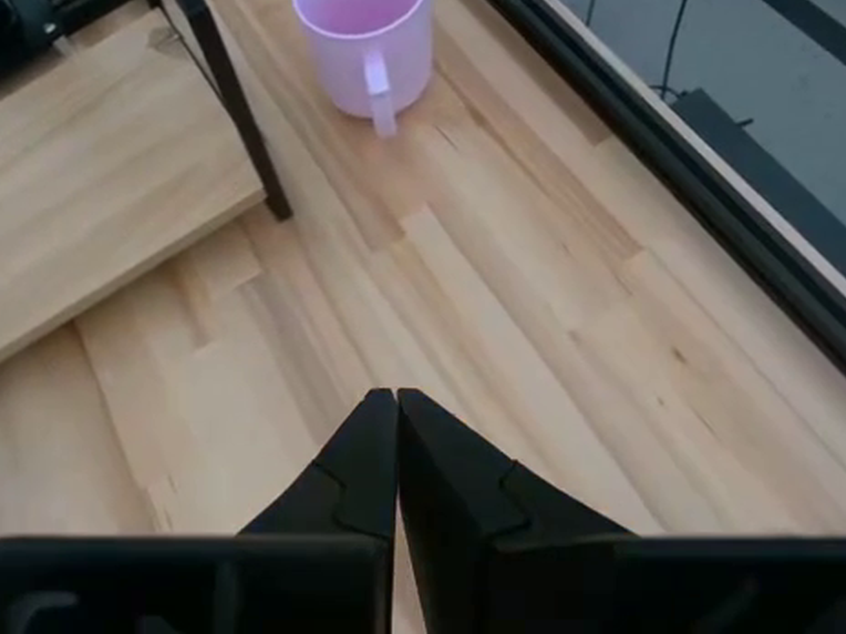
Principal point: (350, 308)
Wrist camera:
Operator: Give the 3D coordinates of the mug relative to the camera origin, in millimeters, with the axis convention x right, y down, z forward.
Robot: (13, -202, 402)
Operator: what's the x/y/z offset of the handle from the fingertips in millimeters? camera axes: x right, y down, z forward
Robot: (7, -171, 252)
